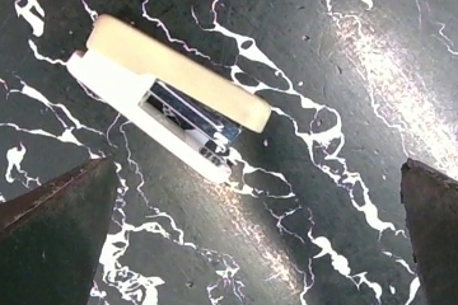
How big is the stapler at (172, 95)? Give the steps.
Actual size ~ 9.5 cm
Endpoints: (89, 37), (235, 139)
Size in the image = sqrt((235 - 89)**2 + (139 - 37)**2) = 178 px
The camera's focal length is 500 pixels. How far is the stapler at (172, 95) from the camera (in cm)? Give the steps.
Depth = focal length * actual size / size in the image = 500 * 9.5 / 178 = 26.7 cm
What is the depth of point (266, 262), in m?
0.29
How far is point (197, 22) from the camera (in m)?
0.28
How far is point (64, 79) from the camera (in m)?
0.28
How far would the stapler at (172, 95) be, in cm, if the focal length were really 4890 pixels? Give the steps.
Depth = focal length * actual size / size in the image = 4890 * 9.5 / 178 = 261.0 cm
